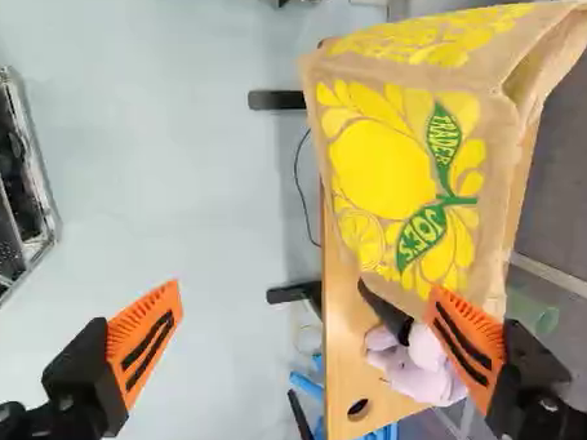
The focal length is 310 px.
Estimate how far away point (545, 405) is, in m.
0.10
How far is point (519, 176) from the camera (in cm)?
80.4
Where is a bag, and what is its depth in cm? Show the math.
Location: (423, 105)
Endpoints: (452, 13), (483, 304)
Size in pixels = √((483 − 452)² + (304 − 13)²) = 293 px
Real size ≈ 37.4 cm
Depth = focal length × real size / size in pixels = 310 × 37.4 / 293 = 39.6 cm
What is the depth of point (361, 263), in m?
0.60
